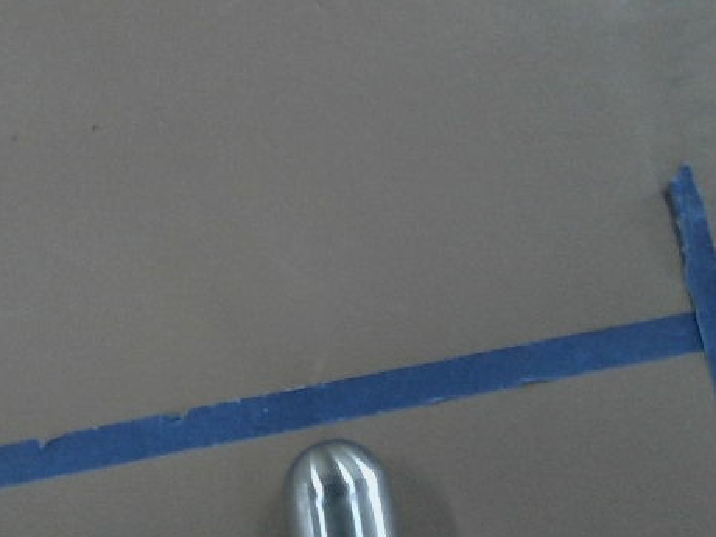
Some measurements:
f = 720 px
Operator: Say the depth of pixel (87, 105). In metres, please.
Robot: 0.189 metres
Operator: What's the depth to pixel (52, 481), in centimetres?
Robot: 16.9 centimetres
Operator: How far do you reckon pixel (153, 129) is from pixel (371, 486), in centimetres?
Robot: 10.6 centimetres
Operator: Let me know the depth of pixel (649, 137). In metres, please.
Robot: 0.193 metres
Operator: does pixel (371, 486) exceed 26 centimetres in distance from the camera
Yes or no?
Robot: No
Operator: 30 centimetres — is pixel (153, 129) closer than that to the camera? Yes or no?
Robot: Yes
